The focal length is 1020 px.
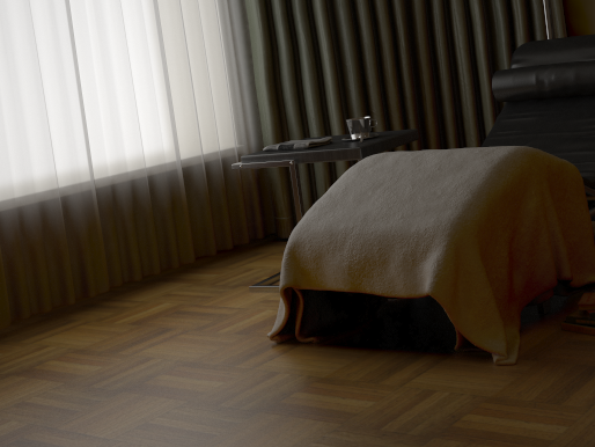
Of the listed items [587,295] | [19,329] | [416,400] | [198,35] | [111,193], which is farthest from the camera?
[198,35]

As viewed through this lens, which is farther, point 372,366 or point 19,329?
point 19,329

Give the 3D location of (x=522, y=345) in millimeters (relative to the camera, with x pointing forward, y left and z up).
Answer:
(2839, -623, -336)

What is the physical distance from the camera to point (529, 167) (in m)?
3.03

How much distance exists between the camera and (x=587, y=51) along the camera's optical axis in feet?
12.9

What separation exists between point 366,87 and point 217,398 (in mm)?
2350

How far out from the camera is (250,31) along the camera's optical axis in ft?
15.6

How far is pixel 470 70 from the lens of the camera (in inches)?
191

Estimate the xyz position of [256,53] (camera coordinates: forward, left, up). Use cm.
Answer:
(475, 19, 79)

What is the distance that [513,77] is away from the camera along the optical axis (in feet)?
13.0

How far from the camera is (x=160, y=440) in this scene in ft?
8.40

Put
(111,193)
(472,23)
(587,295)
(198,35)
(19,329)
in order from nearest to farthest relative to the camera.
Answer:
1. (587,295)
2. (19,329)
3. (111,193)
4. (198,35)
5. (472,23)

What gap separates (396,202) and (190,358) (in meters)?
0.80

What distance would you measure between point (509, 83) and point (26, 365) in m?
2.06

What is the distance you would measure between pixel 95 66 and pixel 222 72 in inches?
26.8

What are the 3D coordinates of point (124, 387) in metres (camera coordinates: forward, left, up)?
(3.02, 0.49, -0.46)

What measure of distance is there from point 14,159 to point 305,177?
144cm

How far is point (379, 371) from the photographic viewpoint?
2815 millimetres

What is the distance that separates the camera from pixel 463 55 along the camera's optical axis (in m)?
4.85

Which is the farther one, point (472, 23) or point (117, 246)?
point (472, 23)

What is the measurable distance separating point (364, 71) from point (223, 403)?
2.41 metres

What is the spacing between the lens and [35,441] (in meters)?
2.69

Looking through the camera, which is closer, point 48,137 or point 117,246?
point 48,137
